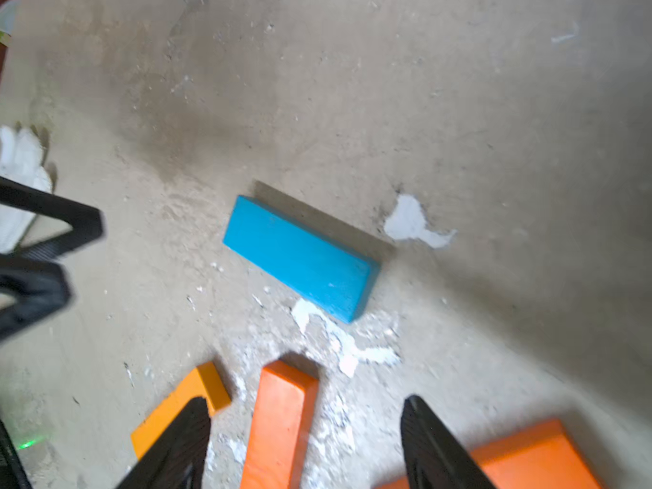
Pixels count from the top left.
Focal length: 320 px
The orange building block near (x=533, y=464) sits 11 centimeters from the camera.
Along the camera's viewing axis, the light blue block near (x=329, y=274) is 16 centimeters out.
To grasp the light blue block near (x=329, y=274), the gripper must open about 3 centimeters.
